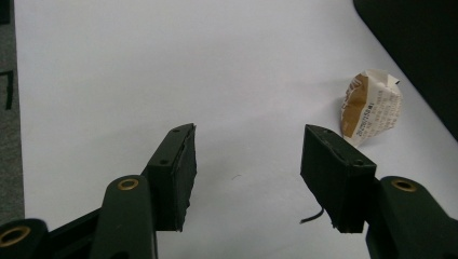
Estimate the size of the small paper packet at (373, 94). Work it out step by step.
Actual span ≈ 3.9 cm
Opposite edges: (365, 138), (378, 70)
Span in pixels = sqrt((378 - 365)^2 + (138 - 70)^2) = 69 px
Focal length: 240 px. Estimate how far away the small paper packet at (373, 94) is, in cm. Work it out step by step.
Distance from the camera = focal length * actual span / span in pixels = 240 * 3.9 / 69 = 13.6 cm
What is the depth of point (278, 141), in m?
0.144
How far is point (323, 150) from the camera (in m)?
0.081
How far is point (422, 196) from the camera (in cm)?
6.0
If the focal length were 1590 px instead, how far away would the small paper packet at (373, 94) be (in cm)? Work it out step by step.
Distance from the camera = focal length * actual span / span in pixels = 1590 * 3.9 / 69 = 89.9 cm
